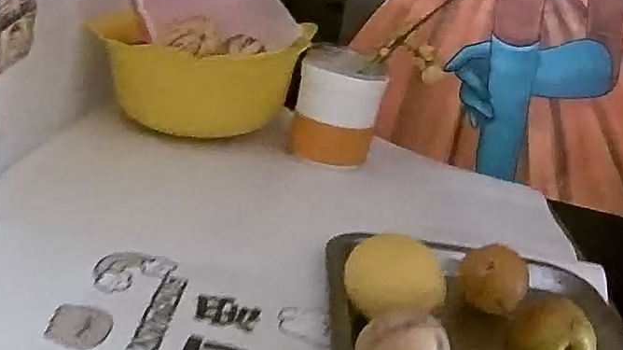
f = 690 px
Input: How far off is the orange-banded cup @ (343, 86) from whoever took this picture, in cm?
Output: 60.8 centimetres
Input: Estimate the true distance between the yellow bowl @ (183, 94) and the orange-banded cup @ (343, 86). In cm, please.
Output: 14.4 centimetres
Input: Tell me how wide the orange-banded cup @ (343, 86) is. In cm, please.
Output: 7.5 centimetres
